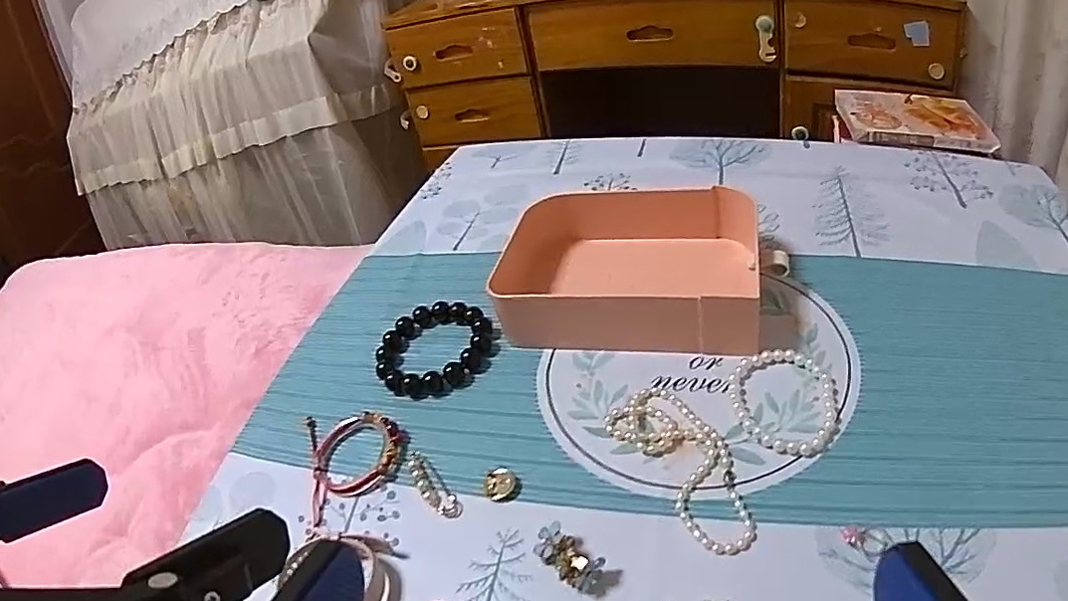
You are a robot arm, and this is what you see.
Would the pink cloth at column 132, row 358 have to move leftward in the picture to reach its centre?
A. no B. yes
A
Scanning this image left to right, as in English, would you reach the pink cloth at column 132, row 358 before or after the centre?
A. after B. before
B
